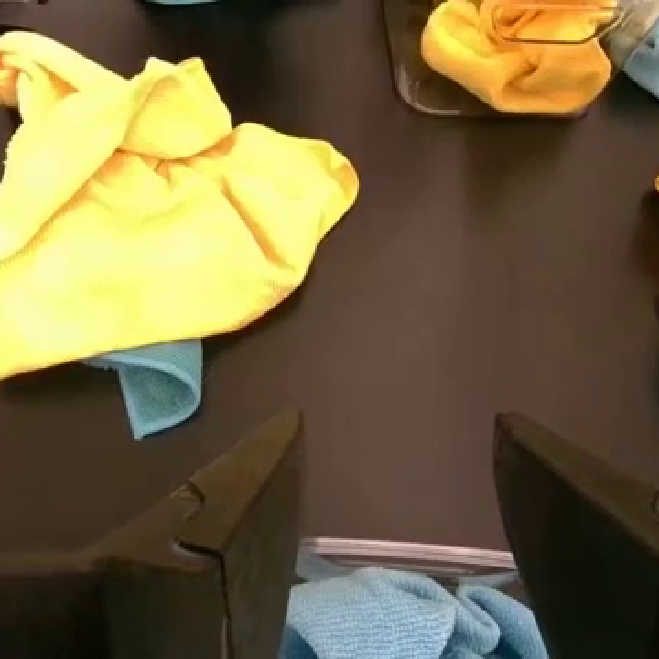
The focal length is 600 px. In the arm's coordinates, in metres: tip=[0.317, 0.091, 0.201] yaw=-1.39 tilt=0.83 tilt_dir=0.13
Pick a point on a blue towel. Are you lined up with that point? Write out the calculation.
Blue towel: pixel (383, 619)
Going straight down, the gripper lands at: (346, 558)
Offset right in the picture ≈ 0.008 m
Offset up in the picture ≈ -0.028 m
Picture right, in the arm's axes = (cos(yaw), sin(yaw)) = (cos(-1.39), sin(-1.39)) = (0.180, -0.984)
Picture up, in the arm's axes = (-sin(yaw), cos(yaw)) = (0.984, 0.180)
Move = offset right × picture right + offset up × picture up = 0.008 × (0.180, -0.984) + (-0.028) × (0.984, 0.180) = (-0.026, -0.013) m
New position = tip + move = (0.317, 0.091) + (-0.026, -0.013) = (0.291, 0.078) m
Distance to move = √((-0.026)² + (-0.013)²) = 0.029 m
Lined up (within 0.02 m)? 0.029 ≥ 0.02, so no
